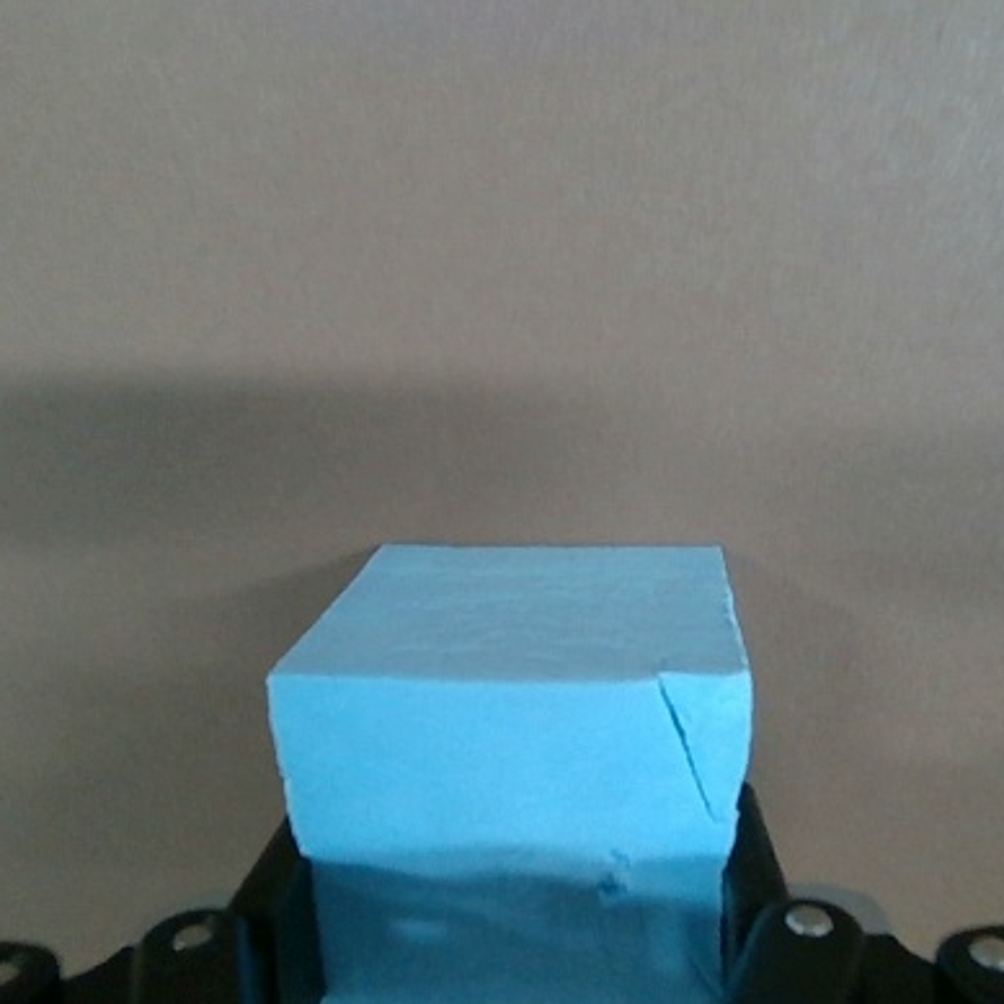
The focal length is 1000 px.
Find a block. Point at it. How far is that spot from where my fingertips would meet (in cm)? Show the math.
Where the fingertips would meet: pixel (528, 837), depth ≈ 16.4 cm
Block: pixel (512, 726), depth ≈ 12.5 cm
Forward = object depth − fingertip depth = 12.5 − 16.4 = -3.9 cm
Right of the fingertips ≈ 0.0 cm
Down from the fingertips ≈ -2.8 cm
Total distance = √(forward² + right² + down²) = √((-3.9)² + 0.0² + (-2.8)²) = 4.8 cm
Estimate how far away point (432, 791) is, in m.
0.129
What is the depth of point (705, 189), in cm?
16.7
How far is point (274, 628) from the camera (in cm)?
18.6
